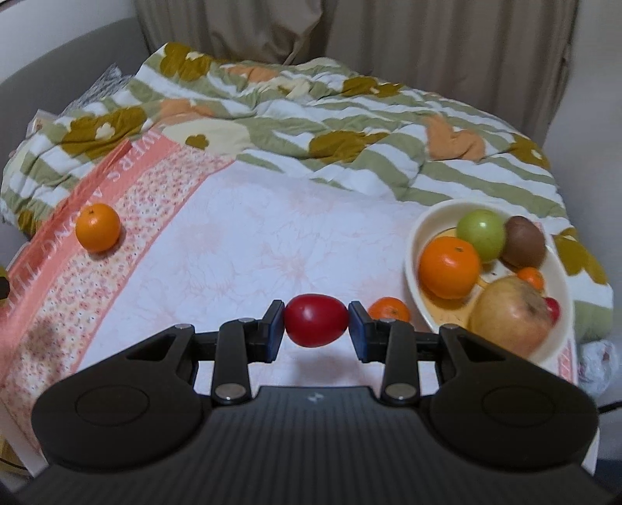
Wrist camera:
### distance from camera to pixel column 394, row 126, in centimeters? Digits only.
78.2

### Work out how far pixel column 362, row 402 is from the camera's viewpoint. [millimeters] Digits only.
54

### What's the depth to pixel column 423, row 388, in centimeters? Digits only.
18.3

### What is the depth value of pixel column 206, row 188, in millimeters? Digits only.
344

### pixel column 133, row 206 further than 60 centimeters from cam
No.

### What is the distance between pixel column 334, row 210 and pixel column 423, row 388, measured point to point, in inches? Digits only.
8.1

